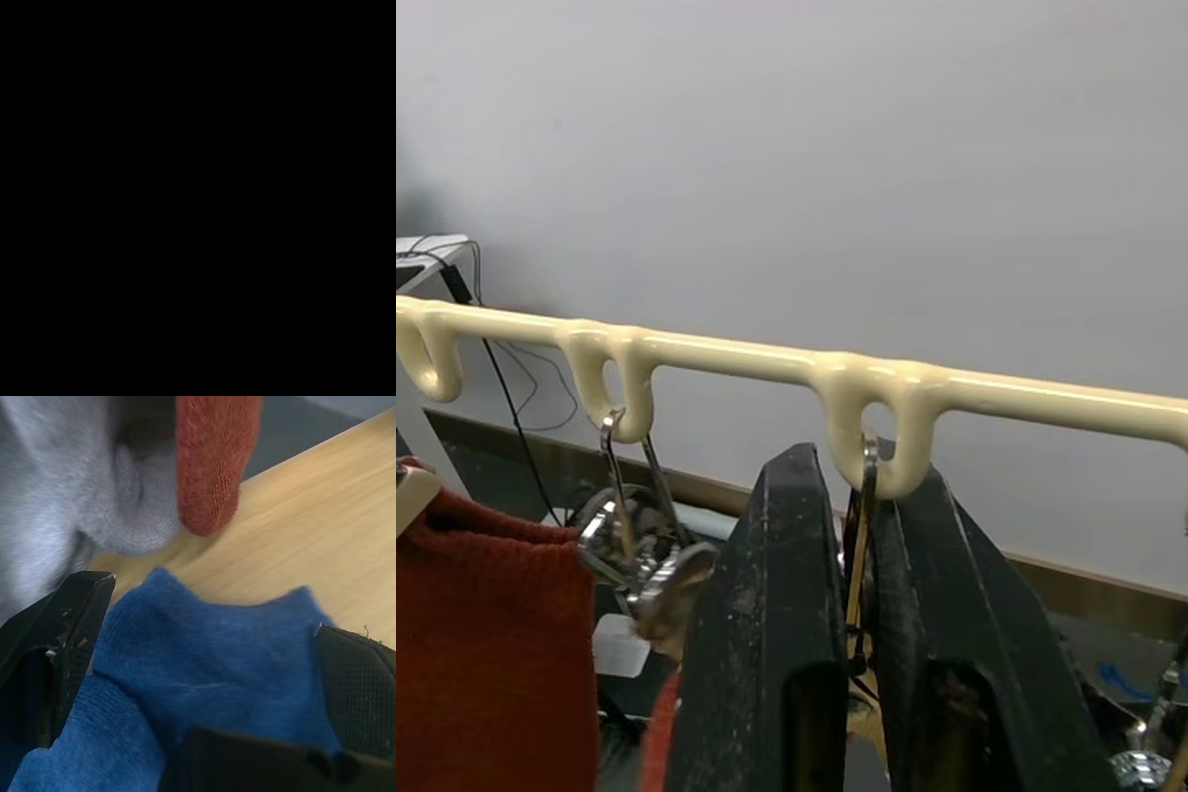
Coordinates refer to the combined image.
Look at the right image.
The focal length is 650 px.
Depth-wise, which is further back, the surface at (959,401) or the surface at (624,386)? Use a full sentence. Of the surface at (959,401) and the surface at (624,386), the more remote from the camera is the surface at (624,386).
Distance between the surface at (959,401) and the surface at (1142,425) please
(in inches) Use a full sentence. distance from the surface at (959,401) to the surface at (1142,425) is roughly 0.8 inches
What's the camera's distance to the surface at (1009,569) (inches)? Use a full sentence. The surface at (1009,569) sits 2.7 inches from the camera.
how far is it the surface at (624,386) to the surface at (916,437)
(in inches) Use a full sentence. The surface at (624,386) and the surface at (916,437) are 1.8 inches apart.
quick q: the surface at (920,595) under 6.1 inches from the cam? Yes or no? Yes
